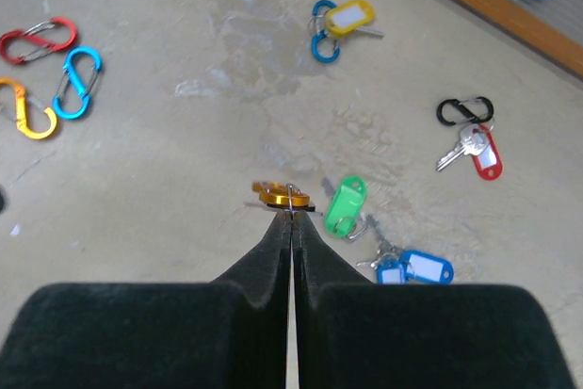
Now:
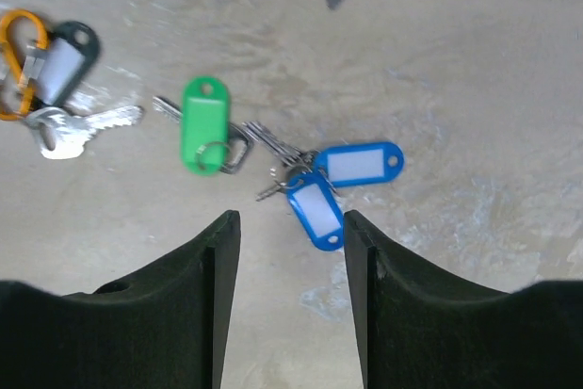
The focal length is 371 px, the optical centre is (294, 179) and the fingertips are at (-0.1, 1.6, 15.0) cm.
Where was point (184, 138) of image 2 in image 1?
[331, 208]
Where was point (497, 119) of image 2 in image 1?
[512, 273]
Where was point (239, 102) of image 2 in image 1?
[369, 200]
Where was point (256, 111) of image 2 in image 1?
[377, 210]
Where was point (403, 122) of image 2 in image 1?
[458, 252]
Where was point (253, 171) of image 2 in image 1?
[361, 246]
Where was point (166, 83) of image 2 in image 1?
[333, 171]
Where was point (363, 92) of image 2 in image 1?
[440, 224]
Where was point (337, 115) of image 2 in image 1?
[422, 232]
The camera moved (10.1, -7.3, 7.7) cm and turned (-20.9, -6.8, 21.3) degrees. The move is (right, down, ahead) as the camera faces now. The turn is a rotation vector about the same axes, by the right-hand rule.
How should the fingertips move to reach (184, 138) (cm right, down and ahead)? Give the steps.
Same point in image 1: (331, 208)
Lens distortion: small
Corrected for the turn = (331, 208) rotated by (20.9, 6.8, -21.3) degrees = (361, 46)
Disparity in x = 361 - 184 = 177 px
Pixels from centre = 361 - 294 = 67 px
Depth = (focal length * move right - pixels from centre * move ahead) / disparity = (371 * 10.1 - 67 * 7.7) / 177 = (3747.1 - 515.9) / 177 = 3231.2 / 177 = 18.3 cm
Right of the camera = (x - centre x) * depth / focal length = (184 - 294) * 18.3 / 371 = -5.4 cm
Down from the camera = (y - centre y) * depth / focal length = (138 - 179) * 18.3 / 371 = -2.0 cm
From the fingertips = (right, down, depth) - fingertips = (-5.4, -2.0, 18.3) - (-0.1, 1.6, 15.0) = (-5.3, -3.6, 3.3) cm
If I closed now, would that point be between the fingertips? no
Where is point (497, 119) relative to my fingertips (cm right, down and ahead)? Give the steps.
Same point in image 1: (512, 273)
Lens distortion: small
Corrected for the turn = (512, 273) rotated by (20.9, 6.8, -21.3) degrees = (575, 38)
Disparity in y = 38 - 119 = -81 px
Pixels from centre = 38 - 179 = -141 px
Depth = (focal length * move down - pixels from centre * move ahead) / disparity = (371 * (-7.3) - (-141) * 7.7) / (-81) = (-2708.3 - (-1085.7)) / (-81) = -1622.6 / (-81) = 20.0 cm
Right of the camera ≈ 11.1 cm
Down from the camera ≈ -3.3 cm
From the fingertips = (right, down, depth) - fingertips = (11.1, -3.3, 20.0) - (-0.1, 1.6, 15.0) = (11.2, -4.9, 5.0) cm
If I closed now, would that point be between the fingertips? no
